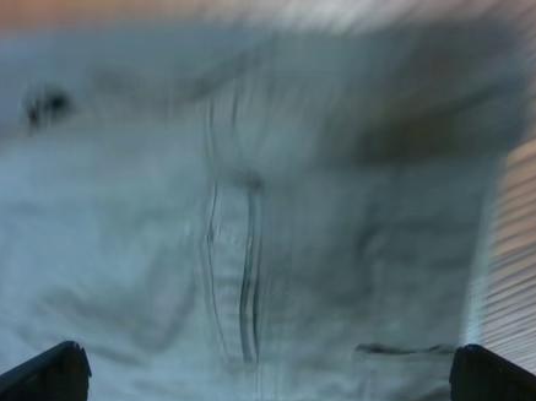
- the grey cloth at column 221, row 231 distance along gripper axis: 13.3 centimetres.
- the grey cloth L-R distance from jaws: Left 2.8 centimetres.
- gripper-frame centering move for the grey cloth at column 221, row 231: Left 2.8 centimetres, then down 3.0 centimetres.
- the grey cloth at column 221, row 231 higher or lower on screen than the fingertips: Higher.
